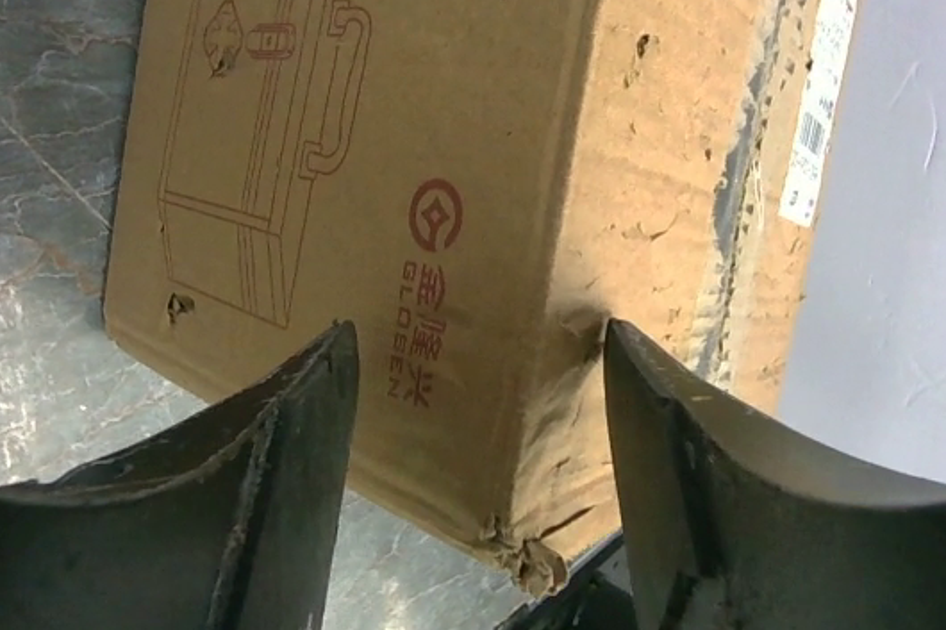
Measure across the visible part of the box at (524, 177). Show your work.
True size ≈ 20.2 cm
Endpoints: (131, 119), (750, 211)
Size in the image = sqrt((750 - 131)^2 + (211 - 119)^2) = 626 px
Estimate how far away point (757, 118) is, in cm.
20.0
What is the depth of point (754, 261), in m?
0.222
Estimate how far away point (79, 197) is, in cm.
23.6
